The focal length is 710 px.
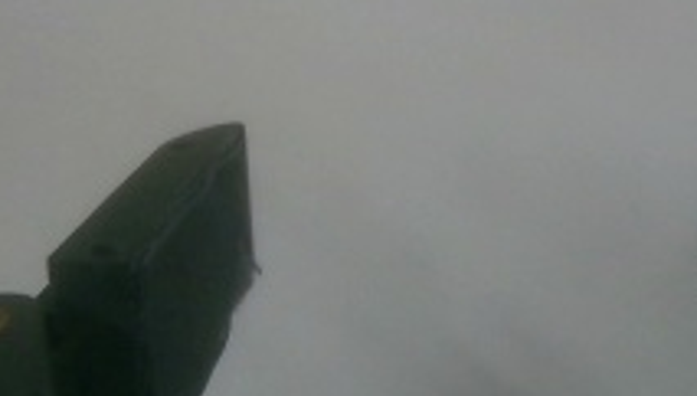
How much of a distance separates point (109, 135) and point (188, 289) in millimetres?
132

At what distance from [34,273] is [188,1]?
0.339ft

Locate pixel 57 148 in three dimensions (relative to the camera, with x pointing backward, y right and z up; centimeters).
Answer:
(-19.8, -7.7, 1.4)

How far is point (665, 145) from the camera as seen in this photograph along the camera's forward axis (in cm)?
18.0

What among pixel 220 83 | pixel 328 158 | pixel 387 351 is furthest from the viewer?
pixel 220 83

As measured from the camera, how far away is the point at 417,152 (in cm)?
18.7

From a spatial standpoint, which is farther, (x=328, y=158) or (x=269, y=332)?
(x=328, y=158)

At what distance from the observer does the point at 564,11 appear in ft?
0.712

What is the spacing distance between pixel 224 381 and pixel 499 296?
0.061m

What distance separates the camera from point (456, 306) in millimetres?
159

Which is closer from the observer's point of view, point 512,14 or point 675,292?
point 675,292

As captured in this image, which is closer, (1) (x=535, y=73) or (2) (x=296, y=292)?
(2) (x=296, y=292)

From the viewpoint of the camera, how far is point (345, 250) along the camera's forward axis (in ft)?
0.559

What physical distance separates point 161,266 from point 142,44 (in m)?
0.166

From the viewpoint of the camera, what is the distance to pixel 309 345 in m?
0.156

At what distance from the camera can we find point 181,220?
78mm

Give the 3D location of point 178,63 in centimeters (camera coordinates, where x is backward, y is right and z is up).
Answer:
(-21.6, -5.1, 4.1)

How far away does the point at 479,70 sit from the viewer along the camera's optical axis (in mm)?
204

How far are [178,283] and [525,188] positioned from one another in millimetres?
118

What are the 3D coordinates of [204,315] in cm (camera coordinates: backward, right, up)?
(-8.5, -1.6, -1.3)

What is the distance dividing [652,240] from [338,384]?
79 mm

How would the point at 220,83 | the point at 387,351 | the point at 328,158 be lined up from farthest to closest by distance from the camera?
the point at 220,83 → the point at 328,158 → the point at 387,351

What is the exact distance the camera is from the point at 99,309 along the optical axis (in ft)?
0.230
